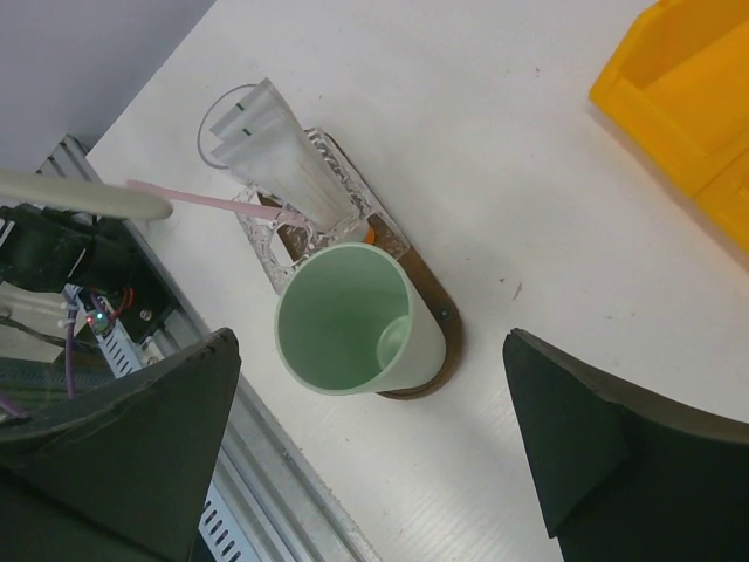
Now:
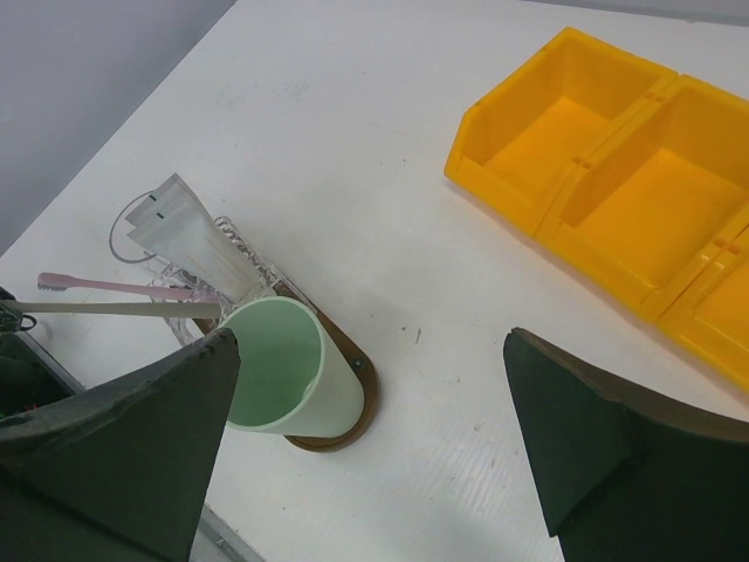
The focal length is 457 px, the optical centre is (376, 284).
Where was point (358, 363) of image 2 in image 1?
[445, 313]
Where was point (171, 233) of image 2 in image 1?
[258, 152]
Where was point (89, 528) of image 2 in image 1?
on the gripper
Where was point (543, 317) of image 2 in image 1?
[678, 299]
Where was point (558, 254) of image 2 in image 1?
[722, 226]
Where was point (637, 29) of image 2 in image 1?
out of view
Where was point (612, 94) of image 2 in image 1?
out of view
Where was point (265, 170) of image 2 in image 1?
[370, 66]
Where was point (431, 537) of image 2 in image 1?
[493, 507]
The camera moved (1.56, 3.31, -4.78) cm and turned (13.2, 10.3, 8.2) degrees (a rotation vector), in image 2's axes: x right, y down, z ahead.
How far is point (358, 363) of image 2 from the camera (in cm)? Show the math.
In image 1: (445, 313)
Lens distortion: small
With the camera's turn undone = (445, 313) rotated by (-13.2, -10.3, -8.2) degrees = (375, 416)
Shift in y = 416 - 363 = 53 px
Pixels from centre = 416 - 284 = 132 px
Depth = (focal length * move down - pixels from centre * move ahead) / shift = (457 * 3.31 - 132 * (-4.78)) / 53 = (1512.67 - (-630.96)) / 53 = 2143.63 / 53 = 40.4 cm
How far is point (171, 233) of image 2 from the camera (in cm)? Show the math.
In image 1: (258, 152)
Lens distortion: small
With the camera's turn undone = (258, 152) rotated by (-13.2, -10.3, -8.2) degrees = (160, 280)
Shift in y = 280 - 233 = 47 px
Pixels from centre = 280 - 284 = -4 px
Depth = (focal length * move down - pixels from centre * move ahead) / shift = (457 * 3.31 - (-4) * (-4.78)) / 47 = (1512.67 - 19.12) / 47 = 1493.55 / 47 = 31.8 cm
